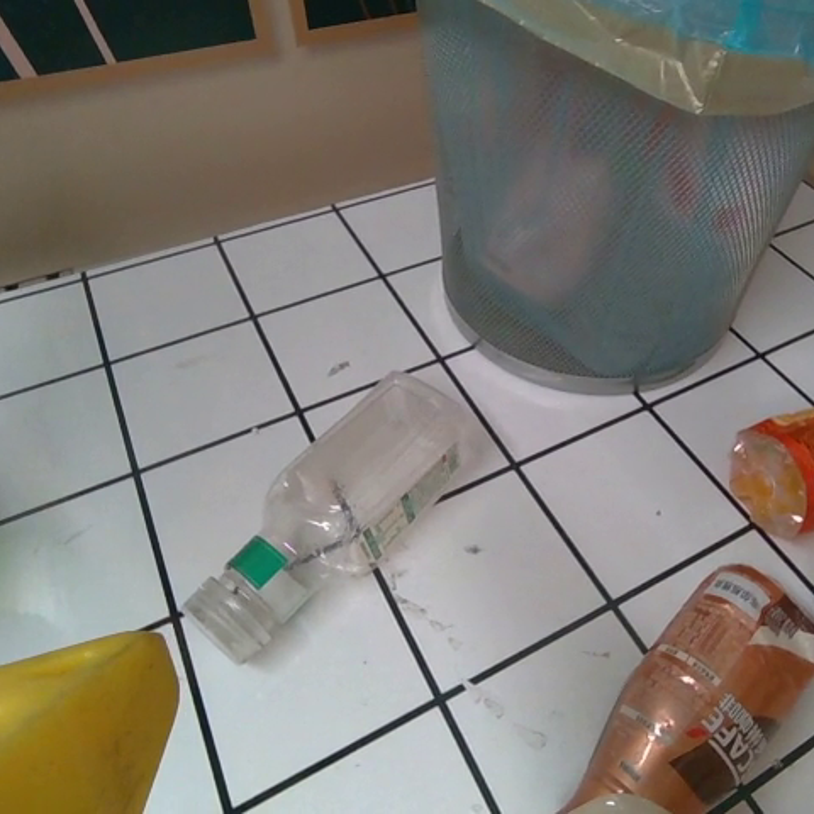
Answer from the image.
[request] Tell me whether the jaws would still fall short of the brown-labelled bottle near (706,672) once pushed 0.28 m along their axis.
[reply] no
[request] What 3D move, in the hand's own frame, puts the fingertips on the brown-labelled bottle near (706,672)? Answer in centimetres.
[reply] right by 8.7, then down by 14.2, then forward by 12.7
